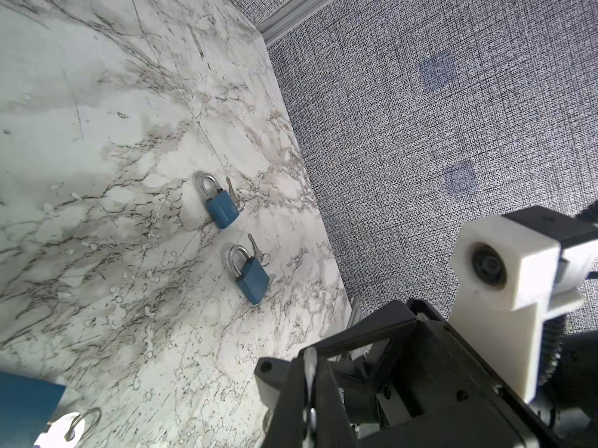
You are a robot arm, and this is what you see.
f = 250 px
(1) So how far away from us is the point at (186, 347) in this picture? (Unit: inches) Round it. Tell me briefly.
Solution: The camera sees the point at (186, 347) at a depth of 9 inches.
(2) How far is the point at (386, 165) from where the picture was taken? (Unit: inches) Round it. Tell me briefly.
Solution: From where the picture was taken, the point at (386, 165) is about 25 inches away.
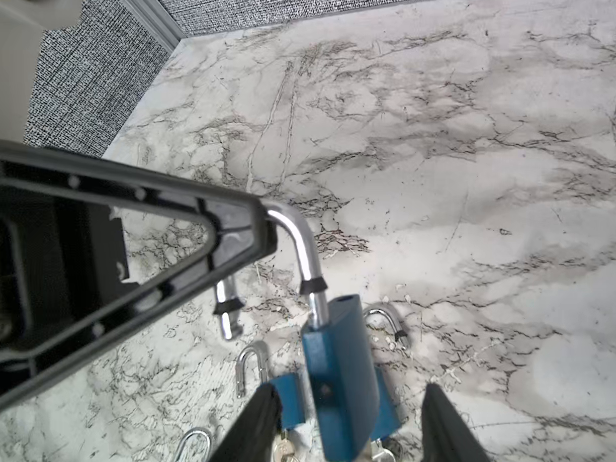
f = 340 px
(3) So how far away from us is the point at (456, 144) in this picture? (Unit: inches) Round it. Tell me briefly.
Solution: The camera sees the point at (456, 144) at a depth of 12 inches.
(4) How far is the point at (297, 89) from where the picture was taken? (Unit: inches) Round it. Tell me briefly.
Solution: From where the picture was taken, the point at (297, 89) is about 18 inches away.
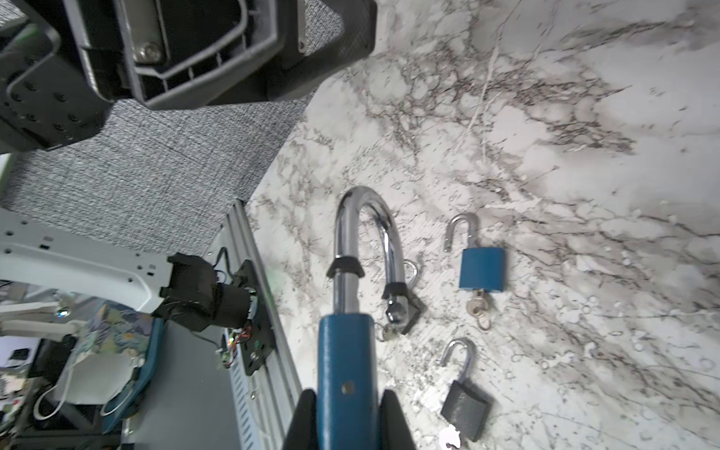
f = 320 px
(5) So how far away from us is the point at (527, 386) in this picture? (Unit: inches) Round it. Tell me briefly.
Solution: The camera sees the point at (527, 386) at a depth of 9 inches.
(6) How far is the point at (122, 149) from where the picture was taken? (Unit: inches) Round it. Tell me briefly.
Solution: From where the picture was taken, the point at (122, 149) is about 25 inches away.
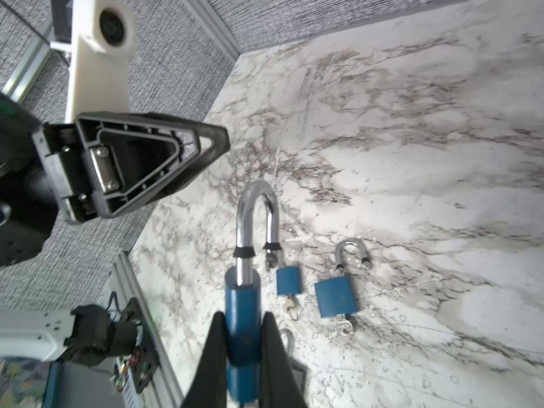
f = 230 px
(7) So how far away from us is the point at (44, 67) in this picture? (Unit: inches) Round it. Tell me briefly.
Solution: The camera sees the point at (44, 67) at a depth of 18 inches.
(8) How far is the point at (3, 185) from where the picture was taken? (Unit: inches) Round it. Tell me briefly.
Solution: From where the picture was taken, the point at (3, 185) is about 7 inches away.
